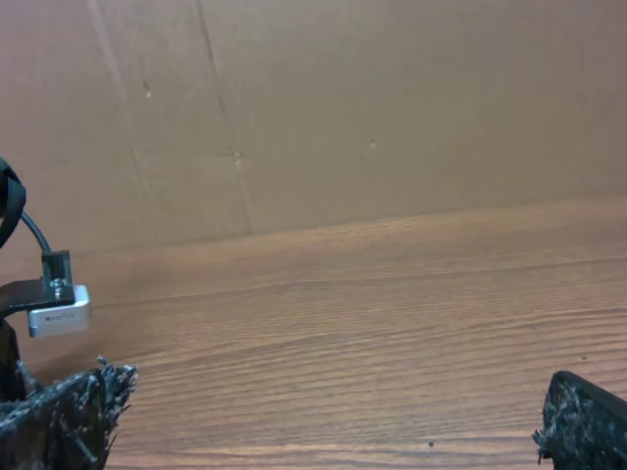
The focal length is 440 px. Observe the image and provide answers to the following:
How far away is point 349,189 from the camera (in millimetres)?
622

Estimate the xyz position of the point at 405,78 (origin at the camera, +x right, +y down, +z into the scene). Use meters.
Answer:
(0.118, -0.201, 0.549)

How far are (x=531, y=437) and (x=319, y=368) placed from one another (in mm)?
168

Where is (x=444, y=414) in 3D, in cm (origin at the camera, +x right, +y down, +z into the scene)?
(9.4, 12.8, 30.6)

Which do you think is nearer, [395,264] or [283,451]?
[283,451]

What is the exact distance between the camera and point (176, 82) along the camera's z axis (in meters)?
0.58

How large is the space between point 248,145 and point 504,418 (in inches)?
18.17

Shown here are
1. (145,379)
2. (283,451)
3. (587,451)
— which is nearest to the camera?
(587,451)

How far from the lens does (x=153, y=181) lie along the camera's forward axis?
64.9cm

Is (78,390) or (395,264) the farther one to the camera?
(395,264)

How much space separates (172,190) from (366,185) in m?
0.29

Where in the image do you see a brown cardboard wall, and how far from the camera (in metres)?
[420, 101], 0.560 metres

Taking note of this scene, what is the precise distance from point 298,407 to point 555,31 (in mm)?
515

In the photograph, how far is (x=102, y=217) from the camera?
2.243 feet

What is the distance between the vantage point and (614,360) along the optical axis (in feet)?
1.04

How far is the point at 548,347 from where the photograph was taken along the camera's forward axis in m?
0.34

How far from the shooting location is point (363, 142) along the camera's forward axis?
0.59m

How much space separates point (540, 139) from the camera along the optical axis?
564 mm
